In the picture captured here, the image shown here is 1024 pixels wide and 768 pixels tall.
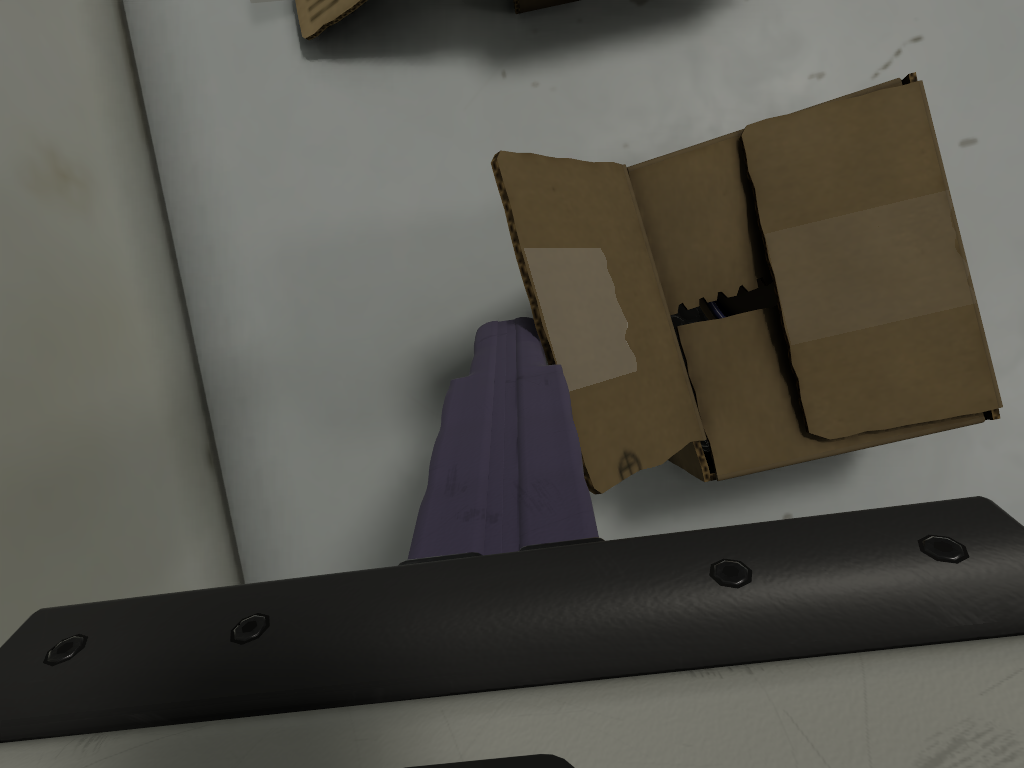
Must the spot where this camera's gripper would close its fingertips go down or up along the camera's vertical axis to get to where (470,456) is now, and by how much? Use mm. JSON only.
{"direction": "down", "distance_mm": 26}

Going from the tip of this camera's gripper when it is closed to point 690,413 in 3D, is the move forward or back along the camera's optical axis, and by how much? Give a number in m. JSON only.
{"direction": "forward", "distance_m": 0.026}

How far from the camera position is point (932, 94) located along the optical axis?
320 mm

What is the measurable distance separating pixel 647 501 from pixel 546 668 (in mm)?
277

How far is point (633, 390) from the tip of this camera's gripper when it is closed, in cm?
4.5

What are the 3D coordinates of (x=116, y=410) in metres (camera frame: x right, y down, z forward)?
(-0.182, 0.012, 0.275)

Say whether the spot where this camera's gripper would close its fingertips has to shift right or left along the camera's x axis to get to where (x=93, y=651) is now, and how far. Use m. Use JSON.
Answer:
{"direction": "left", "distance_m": 0.052}

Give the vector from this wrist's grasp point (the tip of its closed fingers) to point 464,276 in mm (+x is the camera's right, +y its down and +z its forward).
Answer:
(-27, -49, 127)

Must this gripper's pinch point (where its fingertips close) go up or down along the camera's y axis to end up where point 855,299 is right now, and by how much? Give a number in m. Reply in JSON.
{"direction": "up", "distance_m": 0.022}

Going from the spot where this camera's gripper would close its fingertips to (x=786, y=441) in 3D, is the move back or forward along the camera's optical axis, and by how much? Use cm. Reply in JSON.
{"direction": "forward", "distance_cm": 3.5}

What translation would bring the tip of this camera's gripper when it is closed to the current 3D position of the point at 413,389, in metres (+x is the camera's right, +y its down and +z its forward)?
(-0.056, 0.014, 0.128)

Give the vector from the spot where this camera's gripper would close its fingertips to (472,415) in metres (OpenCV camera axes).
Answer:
(-0.009, 0.019, -0.068)

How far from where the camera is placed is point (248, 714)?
64 millimetres

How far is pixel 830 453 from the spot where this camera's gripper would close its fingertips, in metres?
0.138

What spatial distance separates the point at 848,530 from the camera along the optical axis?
73 mm

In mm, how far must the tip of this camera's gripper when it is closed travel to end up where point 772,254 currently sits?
117

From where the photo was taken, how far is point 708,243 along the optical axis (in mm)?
248

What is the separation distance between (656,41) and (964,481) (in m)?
0.290

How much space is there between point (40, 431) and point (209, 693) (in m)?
0.225

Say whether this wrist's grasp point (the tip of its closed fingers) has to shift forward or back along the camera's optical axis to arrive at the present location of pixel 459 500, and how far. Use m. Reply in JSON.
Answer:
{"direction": "back", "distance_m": 0.099}
